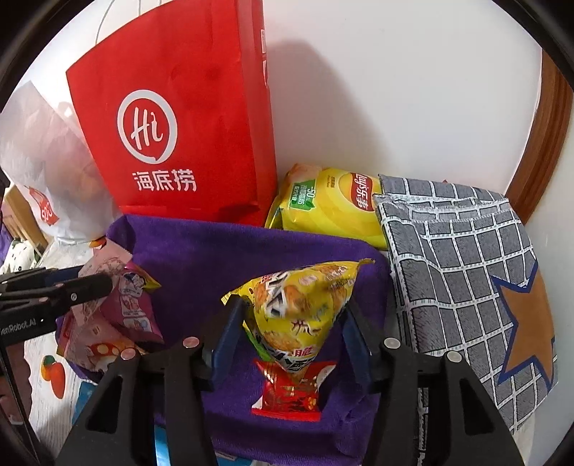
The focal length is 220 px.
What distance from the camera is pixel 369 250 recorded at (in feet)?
0.695

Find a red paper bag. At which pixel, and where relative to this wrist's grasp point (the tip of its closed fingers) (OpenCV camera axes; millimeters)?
(172, 125), offset (-108, -142, 27)

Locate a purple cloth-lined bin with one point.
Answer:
(215,258)

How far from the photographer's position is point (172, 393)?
0.046m

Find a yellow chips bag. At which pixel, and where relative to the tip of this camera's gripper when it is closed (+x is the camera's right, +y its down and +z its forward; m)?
(330,208), offset (0.042, -0.076, 0.112)

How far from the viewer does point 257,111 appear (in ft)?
0.556

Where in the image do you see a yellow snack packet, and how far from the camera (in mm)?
[298, 305], 90 mm

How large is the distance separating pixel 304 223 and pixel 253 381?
0.542 feet

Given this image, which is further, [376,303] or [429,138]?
[429,138]

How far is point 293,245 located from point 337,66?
228 mm

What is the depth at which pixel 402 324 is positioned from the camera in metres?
0.165

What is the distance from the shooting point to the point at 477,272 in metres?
0.191

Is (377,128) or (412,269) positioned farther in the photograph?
(377,128)

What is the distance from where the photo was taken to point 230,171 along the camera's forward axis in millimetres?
190

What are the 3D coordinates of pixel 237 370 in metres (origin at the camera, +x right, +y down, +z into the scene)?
(-0.047, 0.110, 0.165)

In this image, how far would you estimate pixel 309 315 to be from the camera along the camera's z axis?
92 millimetres

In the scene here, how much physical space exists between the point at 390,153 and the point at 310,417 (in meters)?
0.335

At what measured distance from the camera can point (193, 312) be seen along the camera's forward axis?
0.659 ft

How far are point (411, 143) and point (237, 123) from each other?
0.823 feet

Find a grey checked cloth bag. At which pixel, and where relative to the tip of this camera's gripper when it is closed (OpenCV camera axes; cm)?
(466,269), offset (20.2, -0.7, 6.6)

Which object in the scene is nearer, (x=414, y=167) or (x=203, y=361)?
(x=203, y=361)

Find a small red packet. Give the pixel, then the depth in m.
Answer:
[287,391], 0.123 m

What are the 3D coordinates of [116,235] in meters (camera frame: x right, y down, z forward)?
(-0.239, -0.012, 0.231)
